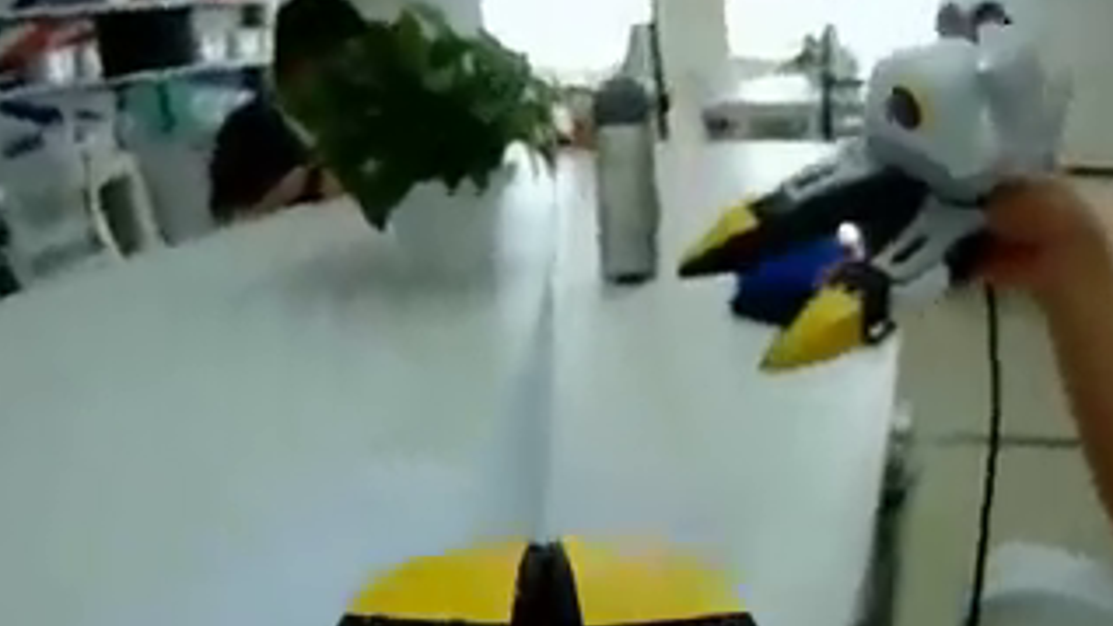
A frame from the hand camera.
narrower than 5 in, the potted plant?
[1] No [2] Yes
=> 1
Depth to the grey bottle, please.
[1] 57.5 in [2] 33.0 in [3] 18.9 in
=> 2
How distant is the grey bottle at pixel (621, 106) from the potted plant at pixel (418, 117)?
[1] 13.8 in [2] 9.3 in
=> 2
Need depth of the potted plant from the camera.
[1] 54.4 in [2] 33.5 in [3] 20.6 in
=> 2
